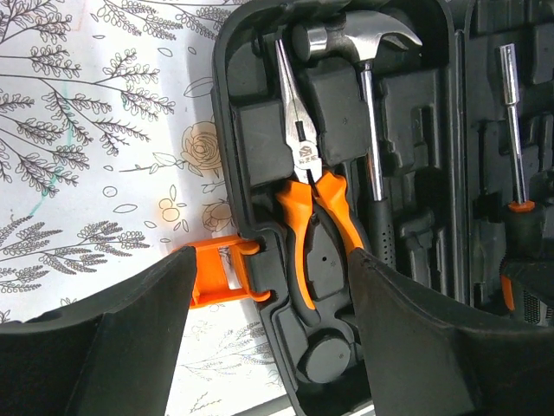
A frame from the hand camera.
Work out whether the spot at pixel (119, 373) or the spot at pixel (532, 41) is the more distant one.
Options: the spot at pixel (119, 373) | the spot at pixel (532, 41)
the spot at pixel (532, 41)
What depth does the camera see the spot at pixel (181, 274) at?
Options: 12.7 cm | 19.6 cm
12.7 cm
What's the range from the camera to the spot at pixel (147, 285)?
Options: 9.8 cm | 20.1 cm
9.8 cm
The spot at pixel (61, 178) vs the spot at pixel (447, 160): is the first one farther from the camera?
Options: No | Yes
No
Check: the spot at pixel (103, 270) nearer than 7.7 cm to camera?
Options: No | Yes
No
